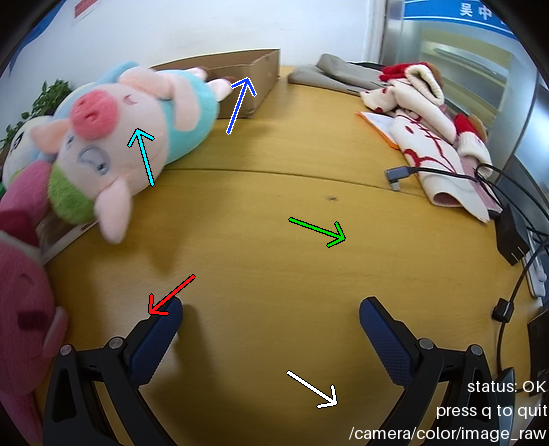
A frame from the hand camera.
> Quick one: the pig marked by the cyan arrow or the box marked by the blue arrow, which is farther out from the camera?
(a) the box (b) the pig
(a) the box
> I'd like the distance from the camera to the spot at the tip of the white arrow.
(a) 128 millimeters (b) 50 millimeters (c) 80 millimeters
(c) 80 millimeters
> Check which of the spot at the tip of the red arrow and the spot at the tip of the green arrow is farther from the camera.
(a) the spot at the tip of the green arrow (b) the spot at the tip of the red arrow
(a) the spot at the tip of the green arrow
